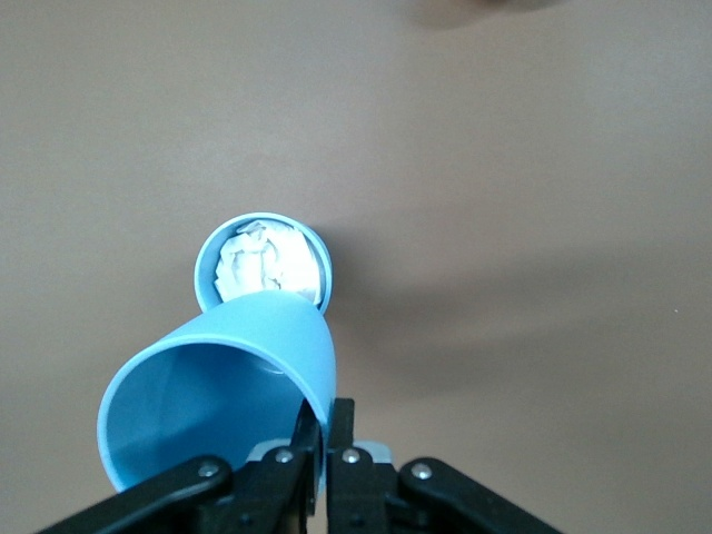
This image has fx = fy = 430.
Q: Roughly how far is point (203, 372) from the crumpled white wad at (261, 261) in the actual scene (m)? Round it.
A: The segment joining point (203, 372) and the crumpled white wad at (261, 261) has a length of 0.09 metres.
Q: Range to the crumpled white wad at (261, 261) (m)? Round it.
A: In this image, the depth of the crumpled white wad at (261, 261) is roughly 0.28 metres.
Q: Can you tell how far point (203, 372) is from the camera (m)? Round it.
A: From the viewpoint of this photo, point (203, 372) is 0.21 metres away.
Q: Tell me the distance between the camera and point (128, 47). (Unit: m) Round it.
A: Measured from the camera, point (128, 47) is 0.33 metres away.
Q: Guess how far point (141, 83) is from the lens. (Unit: m) Round it.
A: The camera is separated from point (141, 83) by 0.34 metres.
